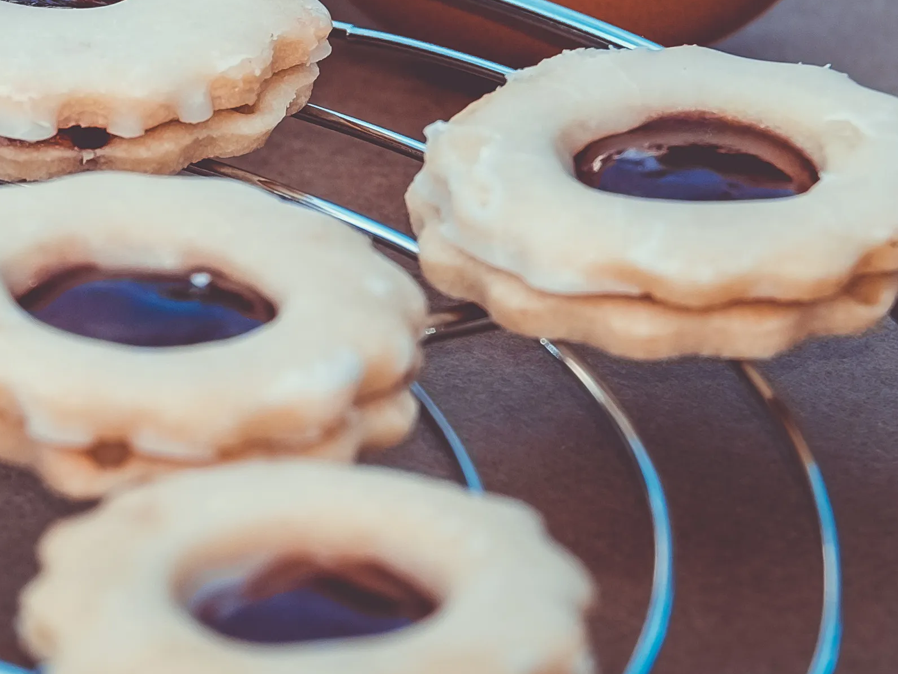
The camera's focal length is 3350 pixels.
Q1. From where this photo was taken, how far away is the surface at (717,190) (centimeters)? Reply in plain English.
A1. Depth: 28.9 centimeters.

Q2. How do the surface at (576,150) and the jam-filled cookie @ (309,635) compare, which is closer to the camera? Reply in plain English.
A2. The jam-filled cookie @ (309,635), by the look of it.

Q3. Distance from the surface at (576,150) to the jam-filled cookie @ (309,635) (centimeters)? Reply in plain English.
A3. The distance is about 6.2 centimeters.

